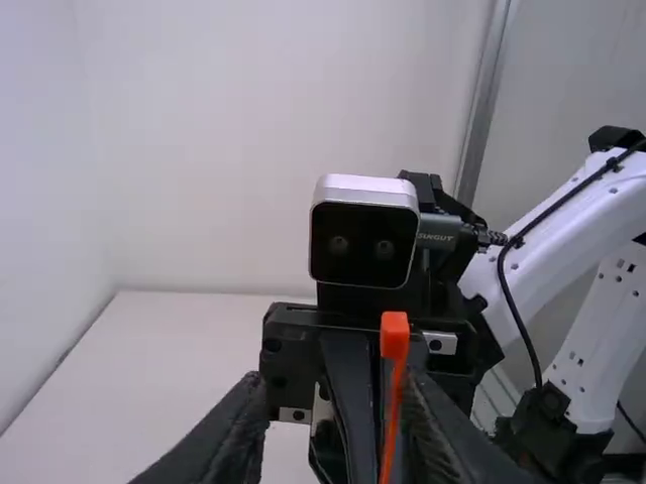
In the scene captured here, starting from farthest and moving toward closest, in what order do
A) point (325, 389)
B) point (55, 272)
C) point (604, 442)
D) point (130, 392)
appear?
point (55, 272) → point (130, 392) → point (604, 442) → point (325, 389)

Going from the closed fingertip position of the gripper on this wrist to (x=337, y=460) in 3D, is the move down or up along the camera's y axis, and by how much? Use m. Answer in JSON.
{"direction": "down", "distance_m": 0.054}

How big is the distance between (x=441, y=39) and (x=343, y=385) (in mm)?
830

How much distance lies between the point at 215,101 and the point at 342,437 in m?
0.796

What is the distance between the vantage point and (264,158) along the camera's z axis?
85.8 cm

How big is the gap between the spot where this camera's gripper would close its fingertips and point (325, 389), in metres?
0.076

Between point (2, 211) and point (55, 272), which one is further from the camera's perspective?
point (55, 272)

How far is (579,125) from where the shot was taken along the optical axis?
81.0 cm

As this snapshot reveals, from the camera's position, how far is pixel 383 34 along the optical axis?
2.562 ft

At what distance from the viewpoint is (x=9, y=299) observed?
58.2cm

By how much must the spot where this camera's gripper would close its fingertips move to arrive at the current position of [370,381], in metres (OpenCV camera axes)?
(0.014, 0.017, 0.054)

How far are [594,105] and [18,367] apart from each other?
1.139 m

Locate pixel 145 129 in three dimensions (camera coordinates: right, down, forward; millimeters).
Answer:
(-384, -241, 809)

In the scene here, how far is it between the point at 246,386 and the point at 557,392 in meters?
0.438

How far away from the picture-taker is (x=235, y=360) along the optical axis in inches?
29.08

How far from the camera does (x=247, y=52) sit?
77.3cm

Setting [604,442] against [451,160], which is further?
[451,160]

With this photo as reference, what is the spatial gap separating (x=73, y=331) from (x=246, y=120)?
1.777 feet

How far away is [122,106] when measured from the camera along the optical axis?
78.9 centimetres

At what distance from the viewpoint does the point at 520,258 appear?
30.3 centimetres

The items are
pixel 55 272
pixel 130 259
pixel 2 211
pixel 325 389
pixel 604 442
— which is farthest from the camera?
pixel 130 259

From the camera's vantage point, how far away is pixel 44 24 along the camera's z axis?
65.3cm

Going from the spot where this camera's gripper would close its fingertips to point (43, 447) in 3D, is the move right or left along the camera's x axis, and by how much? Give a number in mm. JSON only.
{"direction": "left", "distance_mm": 397}

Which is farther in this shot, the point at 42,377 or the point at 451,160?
the point at 451,160

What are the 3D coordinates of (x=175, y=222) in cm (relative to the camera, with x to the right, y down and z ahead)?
(-35.7, -5.4, 89.6)

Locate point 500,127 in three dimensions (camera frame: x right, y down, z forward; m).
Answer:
(0.349, -0.246, 0.812)

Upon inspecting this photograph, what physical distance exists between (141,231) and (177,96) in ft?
1.029
